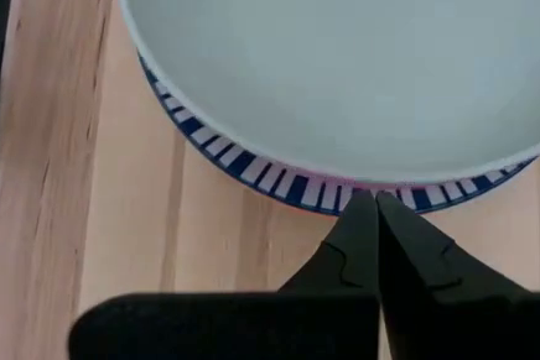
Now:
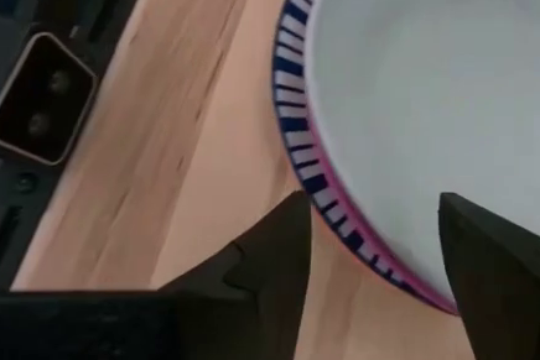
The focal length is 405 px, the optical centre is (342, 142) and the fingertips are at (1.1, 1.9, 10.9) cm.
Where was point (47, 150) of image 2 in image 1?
out of view
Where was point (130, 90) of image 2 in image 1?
[28, 74]
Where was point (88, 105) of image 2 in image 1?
out of view
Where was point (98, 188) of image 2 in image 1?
[22, 169]
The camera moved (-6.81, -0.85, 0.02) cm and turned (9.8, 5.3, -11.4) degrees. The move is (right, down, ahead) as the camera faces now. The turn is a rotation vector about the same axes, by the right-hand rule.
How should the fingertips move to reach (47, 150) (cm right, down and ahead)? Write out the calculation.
Same point in image 1: out of view, so can't triangulate
Depth ~ 15.5 cm
Right of the camera ~ -11.5 cm
Down from the camera ~ 0.3 cm
Offset = (right, down, depth) - fingertips = (-11.5, 0.3, 15.5) - (1.1, 1.9, 10.9) = (-12.6, -1.6, 4.6) cm
Between the fingers? no
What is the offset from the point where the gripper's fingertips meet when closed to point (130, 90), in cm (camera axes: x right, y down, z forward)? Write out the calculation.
Same point in image 1: (28, 74)
Lens distortion: small
Corrected for the turn = (28, 74) rotated by (-9.8, -5.3, 11.4) degrees = (-12, 74)
Parallax in x = -12 - 130 = -142 px
Pixels from centre = -12 - 342 = -354 px
Depth = (focal length * move right - pixels from centre * move ahead) / parallax = (405 * (-6.81) - (-354) * 0.02) / (-142) = (-2758.05 - (-7.08)) / (-142) = -2750.97 / (-142) = 19.4 cm
Right of the camera = (x - centre x) * depth / focal length = (130 - 342) * 19.4 / 405 = -10.2 cm
Down from the camera = (y - centre y) * depth / focal length = (90 - 142) * 19.4 / 405 = -2.5 cm
Offset = (right, down, depth) - fingertips = (-10.2, -2.5, 19.4) - (1.1, 1.9, 10.9) = (-11.3, -4.4, 8.5) cm
Between the fingers? no
